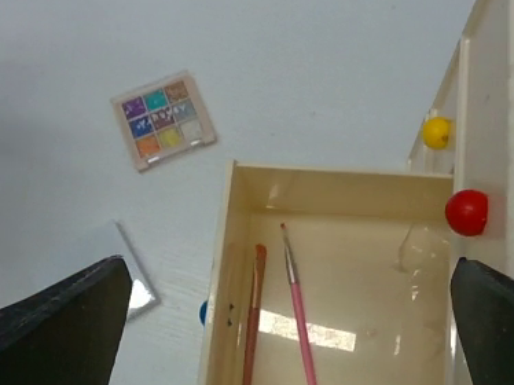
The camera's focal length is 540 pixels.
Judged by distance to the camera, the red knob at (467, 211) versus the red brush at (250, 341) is closer.
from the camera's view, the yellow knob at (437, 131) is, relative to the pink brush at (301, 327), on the right.
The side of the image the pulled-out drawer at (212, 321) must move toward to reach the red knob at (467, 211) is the right.
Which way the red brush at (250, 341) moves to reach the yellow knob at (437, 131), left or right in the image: right.
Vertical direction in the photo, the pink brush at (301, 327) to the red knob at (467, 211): up.
